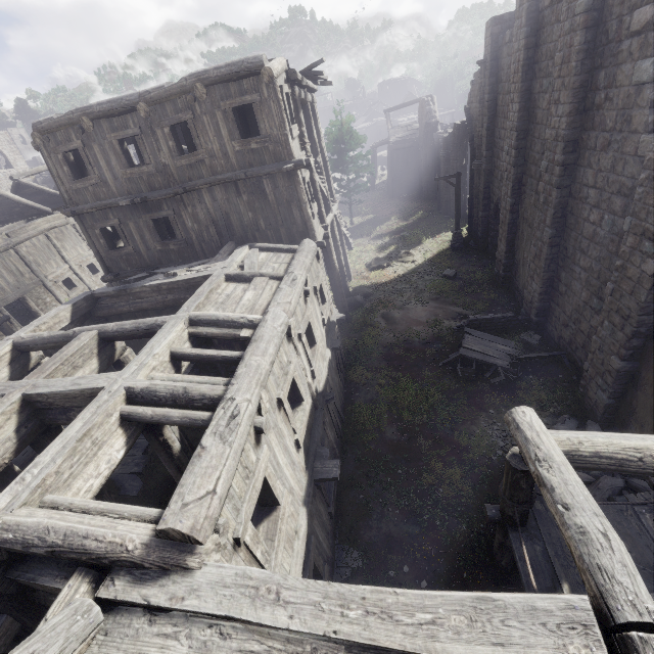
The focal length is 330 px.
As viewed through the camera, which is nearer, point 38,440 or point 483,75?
point 38,440

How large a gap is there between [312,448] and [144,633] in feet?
15.0

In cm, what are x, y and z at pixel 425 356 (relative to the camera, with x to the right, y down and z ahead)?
(416, 123, 1379)

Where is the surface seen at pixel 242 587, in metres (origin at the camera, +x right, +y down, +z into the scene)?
(-0.79, 2.44, 3.07)

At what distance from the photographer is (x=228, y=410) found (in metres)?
4.57

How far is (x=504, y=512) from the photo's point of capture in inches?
223

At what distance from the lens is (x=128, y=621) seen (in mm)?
3053

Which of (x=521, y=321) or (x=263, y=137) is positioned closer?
(x=263, y=137)

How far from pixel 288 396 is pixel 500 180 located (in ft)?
55.5

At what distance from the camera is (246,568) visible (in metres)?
3.19

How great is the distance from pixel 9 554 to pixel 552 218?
14838 mm

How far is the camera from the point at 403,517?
8367 millimetres

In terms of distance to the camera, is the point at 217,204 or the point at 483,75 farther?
the point at 483,75

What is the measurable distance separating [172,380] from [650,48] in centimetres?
1196

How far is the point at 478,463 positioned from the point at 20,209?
32.0 m

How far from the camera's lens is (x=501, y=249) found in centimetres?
1672

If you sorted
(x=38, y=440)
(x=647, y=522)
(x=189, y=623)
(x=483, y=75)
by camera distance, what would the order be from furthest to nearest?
(x=483, y=75) → (x=38, y=440) → (x=647, y=522) → (x=189, y=623)

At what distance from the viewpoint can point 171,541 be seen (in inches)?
133

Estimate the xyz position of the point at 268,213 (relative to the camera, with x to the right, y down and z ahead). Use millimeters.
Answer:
(-2183, -4233, 12148)

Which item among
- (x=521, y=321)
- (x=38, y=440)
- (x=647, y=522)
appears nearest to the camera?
(x=647, y=522)

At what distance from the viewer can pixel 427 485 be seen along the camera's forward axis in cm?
883

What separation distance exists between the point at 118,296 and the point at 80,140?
21.1 ft

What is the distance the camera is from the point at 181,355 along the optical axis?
6.44 metres
